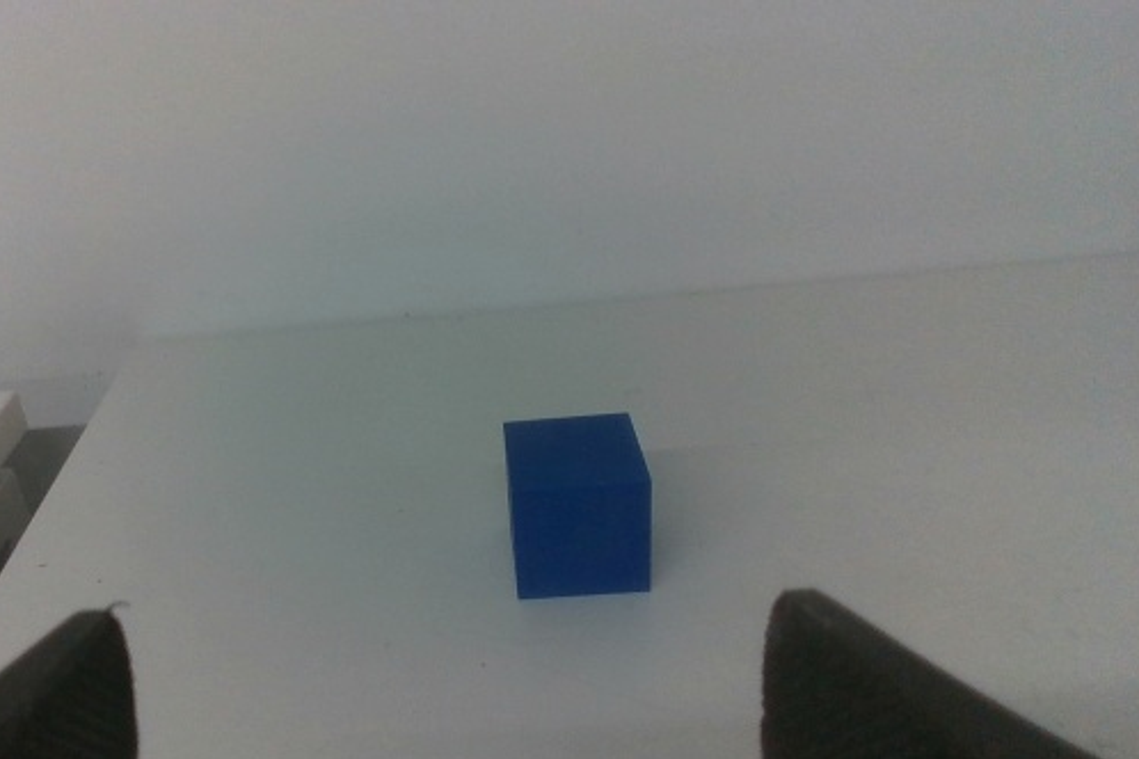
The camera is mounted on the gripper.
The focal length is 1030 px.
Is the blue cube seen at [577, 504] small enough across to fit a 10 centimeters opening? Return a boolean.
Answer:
True
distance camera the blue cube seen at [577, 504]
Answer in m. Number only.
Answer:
0.373
